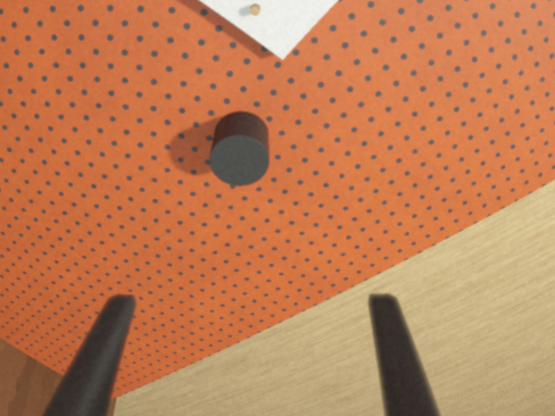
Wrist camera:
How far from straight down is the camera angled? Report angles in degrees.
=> ~38°
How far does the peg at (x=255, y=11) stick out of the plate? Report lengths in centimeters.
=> ~0.9cm
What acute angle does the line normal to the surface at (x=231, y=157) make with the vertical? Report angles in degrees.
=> ~0°
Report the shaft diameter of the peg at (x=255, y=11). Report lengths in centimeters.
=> ~0.7cm
